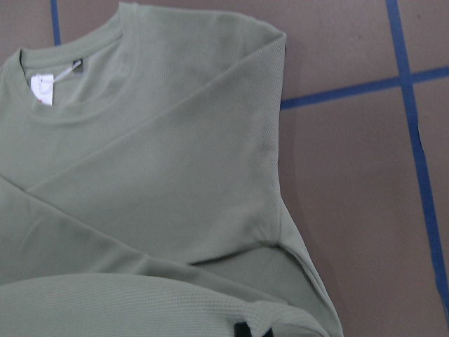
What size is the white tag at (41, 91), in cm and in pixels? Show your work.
True size ~ 3.7 cm
Edges: (41, 74), (41, 102)
Apparent size = 102 - 74 = 28 px
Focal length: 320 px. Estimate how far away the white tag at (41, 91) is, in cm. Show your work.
Distance = focal length * true size / apparent size = 320 * 3.7 / 28 = 42.3 cm
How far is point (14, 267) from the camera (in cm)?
43.0
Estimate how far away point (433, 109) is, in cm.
30.5
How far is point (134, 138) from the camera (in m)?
0.387
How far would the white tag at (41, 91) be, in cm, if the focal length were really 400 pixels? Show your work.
Distance = focal length * true size / apparent size = 400 * 3.7 / 28 = 52.9 cm
